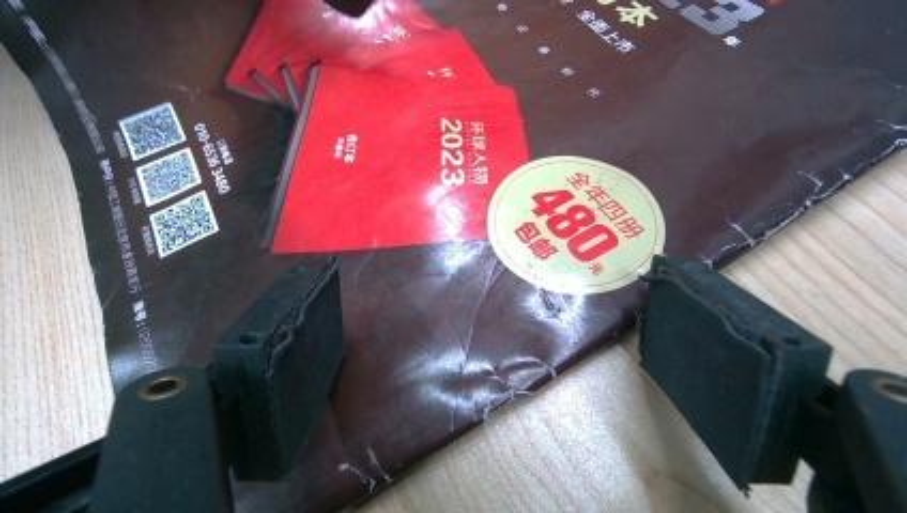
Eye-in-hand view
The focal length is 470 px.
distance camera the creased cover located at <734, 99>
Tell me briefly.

Depth: 0.134 m.

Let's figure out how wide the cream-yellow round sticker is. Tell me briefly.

0.043 m, roughly.

